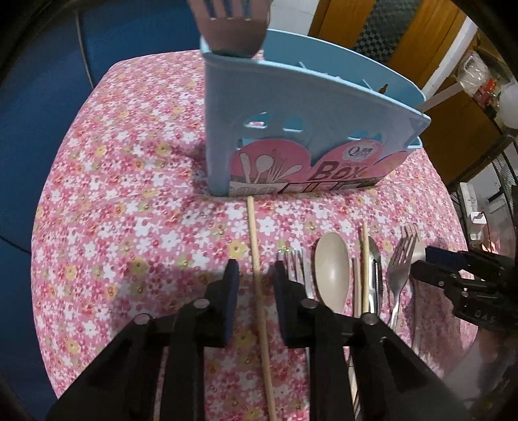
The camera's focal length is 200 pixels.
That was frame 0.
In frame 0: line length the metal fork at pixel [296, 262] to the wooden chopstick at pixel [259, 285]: 3.1 centimeters.
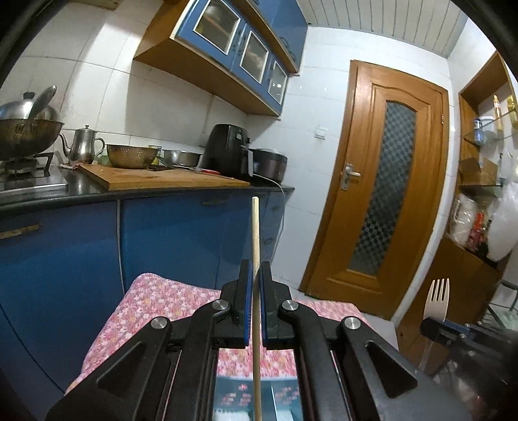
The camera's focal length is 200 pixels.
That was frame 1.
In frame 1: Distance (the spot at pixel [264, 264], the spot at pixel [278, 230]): 137.1 centimeters.
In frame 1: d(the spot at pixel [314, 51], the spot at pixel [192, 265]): 181.2 centimeters.
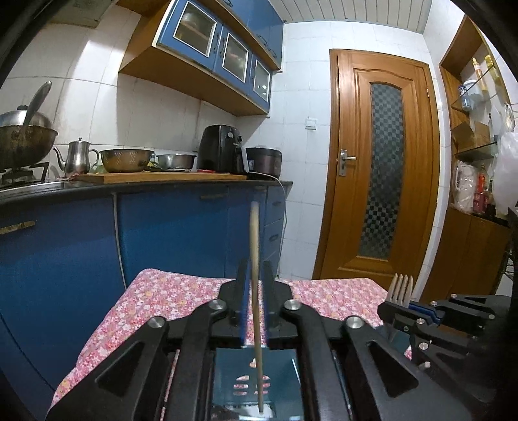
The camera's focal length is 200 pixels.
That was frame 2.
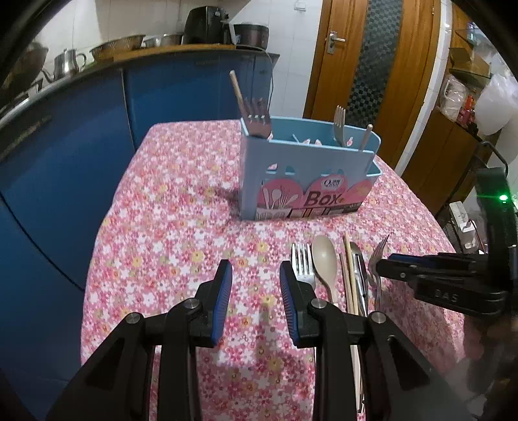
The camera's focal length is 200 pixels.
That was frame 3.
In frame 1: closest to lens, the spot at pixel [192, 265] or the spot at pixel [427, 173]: The spot at pixel [192, 265].
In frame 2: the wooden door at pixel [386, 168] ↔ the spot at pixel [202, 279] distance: 131.7 centimeters.
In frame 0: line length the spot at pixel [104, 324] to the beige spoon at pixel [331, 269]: 16.8 centimeters.
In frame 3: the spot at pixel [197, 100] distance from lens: 63.6 centimeters.
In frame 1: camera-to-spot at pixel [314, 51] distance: 121.0 centimeters.
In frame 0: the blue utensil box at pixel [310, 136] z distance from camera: 10.0 centimeters.
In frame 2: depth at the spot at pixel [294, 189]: 146.7 centimeters.
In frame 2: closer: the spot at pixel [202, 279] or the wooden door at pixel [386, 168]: The spot at pixel [202, 279].
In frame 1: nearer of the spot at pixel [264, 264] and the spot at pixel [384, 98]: The spot at pixel [264, 264].
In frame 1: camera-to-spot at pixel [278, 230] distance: 147.7 centimeters.
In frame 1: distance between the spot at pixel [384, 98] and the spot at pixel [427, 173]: 61.8 centimeters.
